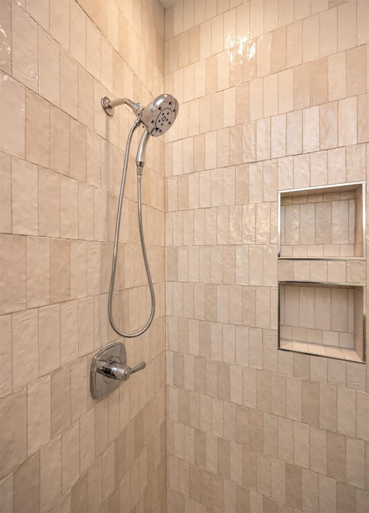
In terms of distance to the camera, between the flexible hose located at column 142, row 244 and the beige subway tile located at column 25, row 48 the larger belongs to the flexible hose.
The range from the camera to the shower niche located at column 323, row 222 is 105.7 cm.
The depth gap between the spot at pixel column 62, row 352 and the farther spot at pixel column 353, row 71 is 18.1 cm.
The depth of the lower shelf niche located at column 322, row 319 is 105.8 cm.
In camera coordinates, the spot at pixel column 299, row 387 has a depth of 100.7 cm.
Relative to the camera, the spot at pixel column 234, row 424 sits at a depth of 110.0 cm.
